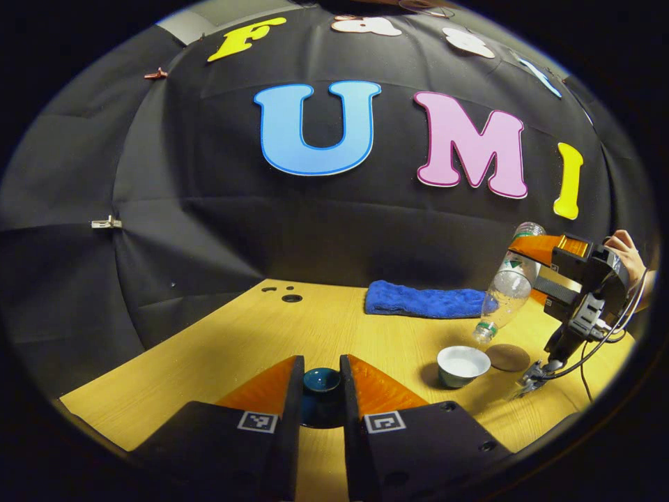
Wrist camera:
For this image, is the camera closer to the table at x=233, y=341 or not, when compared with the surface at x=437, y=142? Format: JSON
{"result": true}

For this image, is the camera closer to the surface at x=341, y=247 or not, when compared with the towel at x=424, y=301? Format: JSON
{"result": false}

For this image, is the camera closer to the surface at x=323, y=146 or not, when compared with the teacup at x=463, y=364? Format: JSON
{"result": false}

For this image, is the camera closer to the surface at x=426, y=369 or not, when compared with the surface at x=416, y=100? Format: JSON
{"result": true}

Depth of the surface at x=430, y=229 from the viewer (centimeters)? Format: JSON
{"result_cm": 55.4}

